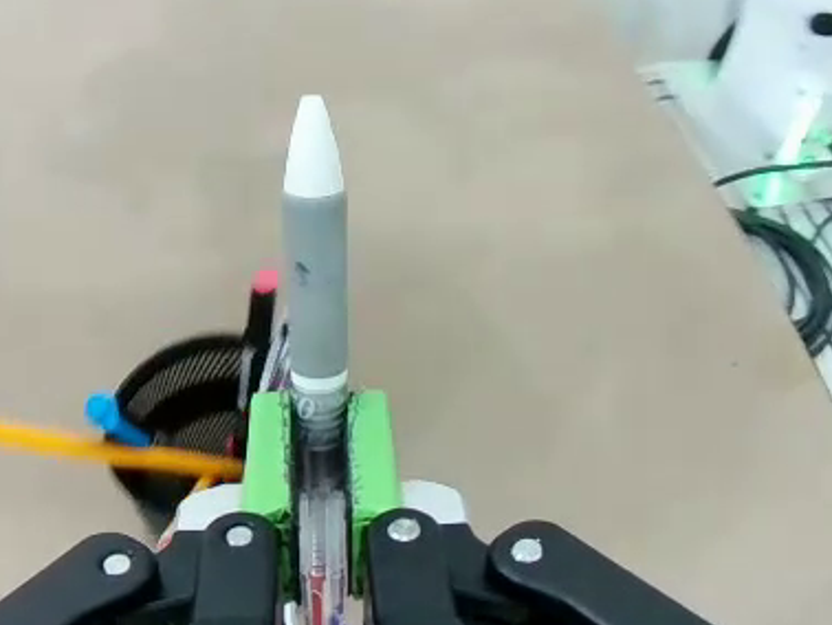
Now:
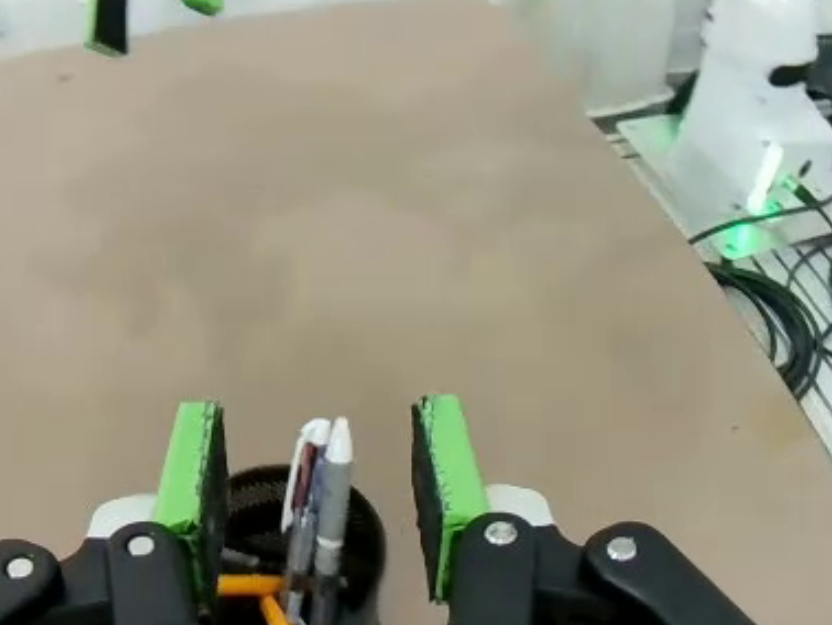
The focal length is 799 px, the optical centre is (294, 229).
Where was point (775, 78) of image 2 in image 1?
[817, 25]
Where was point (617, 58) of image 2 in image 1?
[670, 12]
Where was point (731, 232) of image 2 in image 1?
[760, 179]
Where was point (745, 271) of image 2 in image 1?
[769, 221]
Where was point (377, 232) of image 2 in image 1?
[390, 142]
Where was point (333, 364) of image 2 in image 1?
hidden
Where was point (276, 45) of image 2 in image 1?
out of view
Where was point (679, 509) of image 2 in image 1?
[672, 447]
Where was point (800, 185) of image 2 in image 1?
out of view
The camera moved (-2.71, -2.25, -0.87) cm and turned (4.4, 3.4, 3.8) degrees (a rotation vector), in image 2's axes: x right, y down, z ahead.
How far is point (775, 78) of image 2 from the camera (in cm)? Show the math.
Match in image 1: (817, 25)
Lens distortion: too large to triangulate
Depth ≈ 63.0 cm
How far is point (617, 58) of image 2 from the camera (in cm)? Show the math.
Match in image 1: (670, 12)
Lens distortion: too large to triangulate
Depth ≈ 195.6 cm
